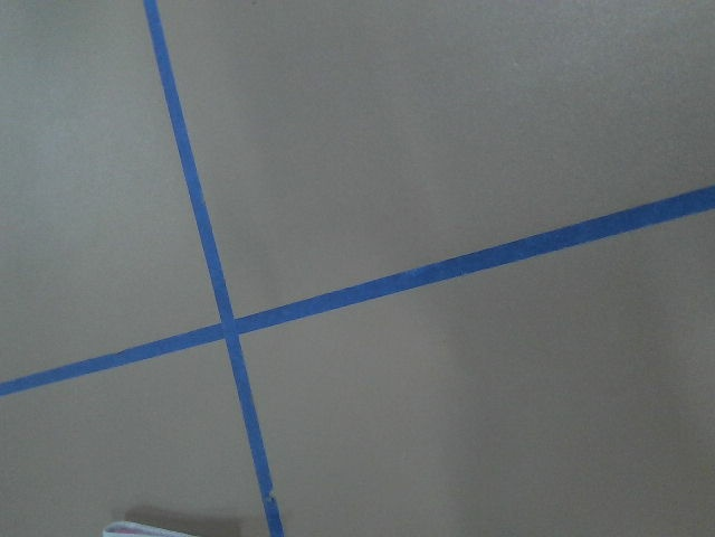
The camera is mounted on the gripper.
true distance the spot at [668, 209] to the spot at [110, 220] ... 33.9cm.
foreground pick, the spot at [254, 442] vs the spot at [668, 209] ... The spot at [668, 209].
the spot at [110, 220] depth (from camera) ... 36.0cm.
